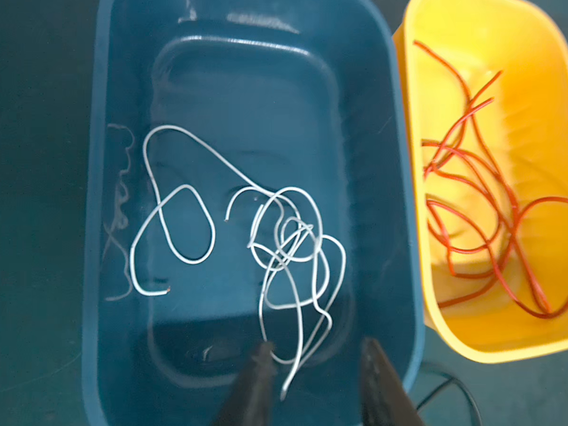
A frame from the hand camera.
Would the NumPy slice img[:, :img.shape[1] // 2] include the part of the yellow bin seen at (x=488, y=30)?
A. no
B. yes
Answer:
A. no
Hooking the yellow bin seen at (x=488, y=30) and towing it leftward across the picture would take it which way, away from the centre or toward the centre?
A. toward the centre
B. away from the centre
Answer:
A. toward the centre
